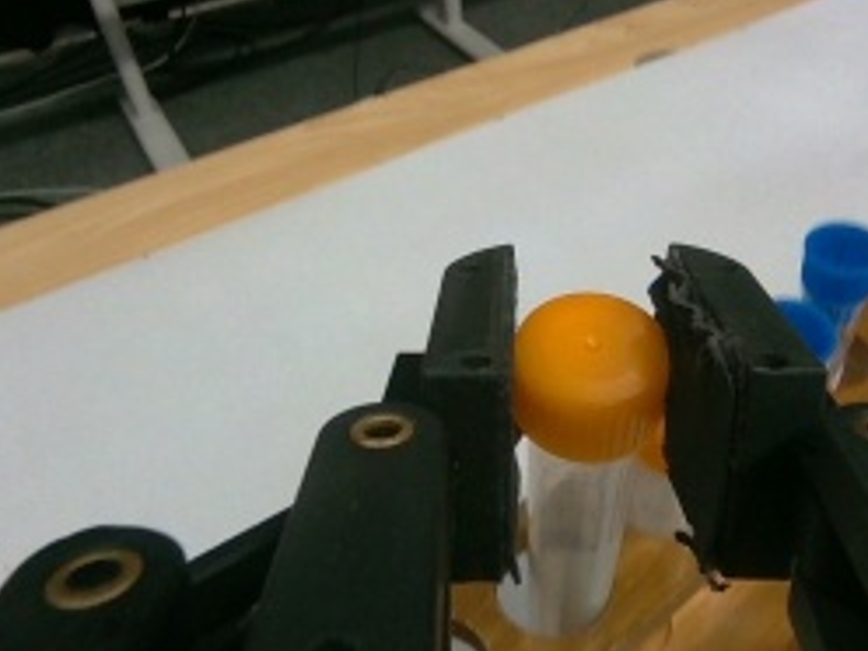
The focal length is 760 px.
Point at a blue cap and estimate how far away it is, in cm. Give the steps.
Location: (845, 257)
Opposite edges: (843, 222), (843, 306)
Apparent size = 306 - 222 = 84 px
Actual size ~ 1.9 cm
Distance from the camera = focal length * actual size / apparent size = 760 * 1.9 / 84 = 17.2 cm
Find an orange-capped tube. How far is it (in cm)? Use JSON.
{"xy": [586, 348], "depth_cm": 8.8}
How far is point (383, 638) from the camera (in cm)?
5.0
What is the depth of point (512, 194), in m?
0.379
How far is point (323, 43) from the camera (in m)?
1.866
